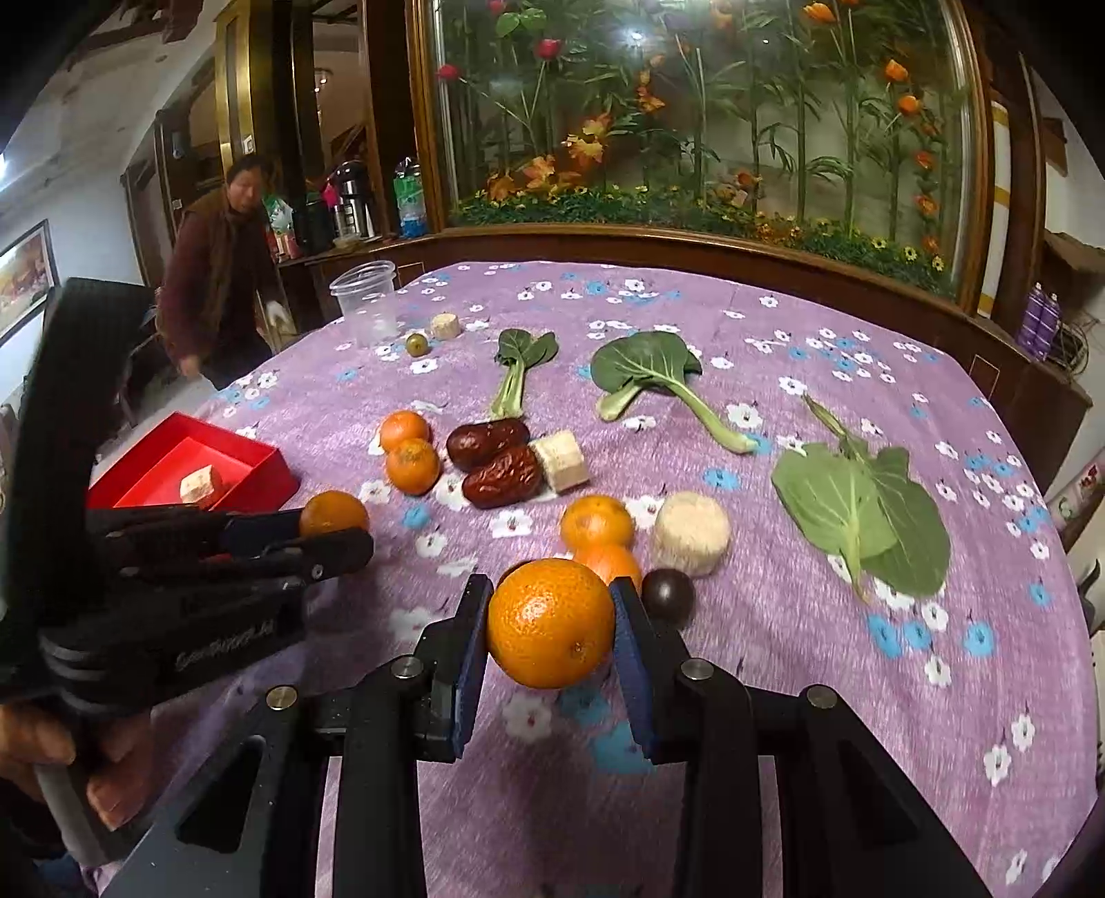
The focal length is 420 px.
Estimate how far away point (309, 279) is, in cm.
177.3
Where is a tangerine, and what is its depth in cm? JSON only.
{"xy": [592, 519], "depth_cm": 18.8}
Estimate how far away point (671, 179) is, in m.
1.00
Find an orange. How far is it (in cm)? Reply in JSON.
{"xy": [550, 615], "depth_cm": 9.7}
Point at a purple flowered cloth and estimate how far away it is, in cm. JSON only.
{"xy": [543, 821], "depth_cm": 11.3}
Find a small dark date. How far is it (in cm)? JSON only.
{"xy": [512, 478], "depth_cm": 22.0}
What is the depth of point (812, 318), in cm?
45.0
